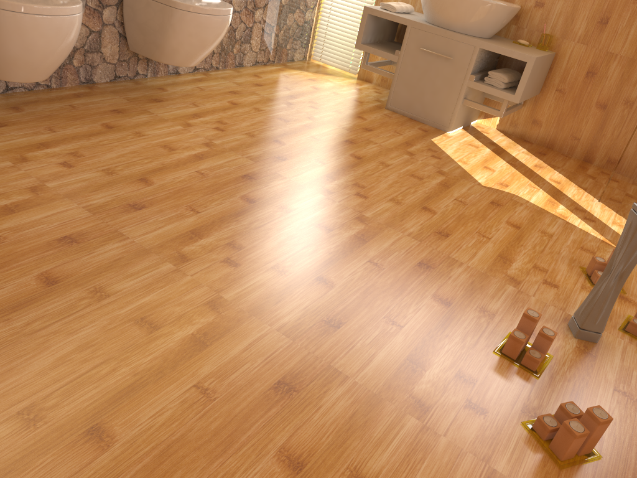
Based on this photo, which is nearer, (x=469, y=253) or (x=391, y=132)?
(x=469, y=253)

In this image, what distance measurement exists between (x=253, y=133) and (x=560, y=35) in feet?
6.77

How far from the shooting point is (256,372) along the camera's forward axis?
4.43 feet

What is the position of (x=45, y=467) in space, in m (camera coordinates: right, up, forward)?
(-0.51, -0.43, 1.03)

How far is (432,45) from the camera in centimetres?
337

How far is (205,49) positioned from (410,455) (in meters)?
2.31

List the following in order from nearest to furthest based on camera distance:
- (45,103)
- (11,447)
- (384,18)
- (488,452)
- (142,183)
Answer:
(11,447) → (488,452) → (142,183) → (45,103) → (384,18)

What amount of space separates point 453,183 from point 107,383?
6.48 ft

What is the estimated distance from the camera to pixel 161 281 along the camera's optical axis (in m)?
1.59

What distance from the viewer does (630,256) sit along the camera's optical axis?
162cm

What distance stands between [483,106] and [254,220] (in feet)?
6.42

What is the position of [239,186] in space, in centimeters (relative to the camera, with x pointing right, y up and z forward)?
(-32, 21, 222)

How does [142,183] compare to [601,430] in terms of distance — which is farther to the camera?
[142,183]

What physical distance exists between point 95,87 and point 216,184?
46.2 inches

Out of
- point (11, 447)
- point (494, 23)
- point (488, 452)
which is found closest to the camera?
point (11, 447)

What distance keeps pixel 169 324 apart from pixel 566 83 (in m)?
3.06

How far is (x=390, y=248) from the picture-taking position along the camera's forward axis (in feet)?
6.68

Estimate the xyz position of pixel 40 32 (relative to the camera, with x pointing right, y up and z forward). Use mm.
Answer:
(-1027, 761, 2036)

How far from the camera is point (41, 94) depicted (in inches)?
104

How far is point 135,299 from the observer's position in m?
1.49

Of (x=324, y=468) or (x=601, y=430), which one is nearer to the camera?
(x=324, y=468)

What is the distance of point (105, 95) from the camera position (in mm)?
2807

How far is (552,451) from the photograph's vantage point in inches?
52.0
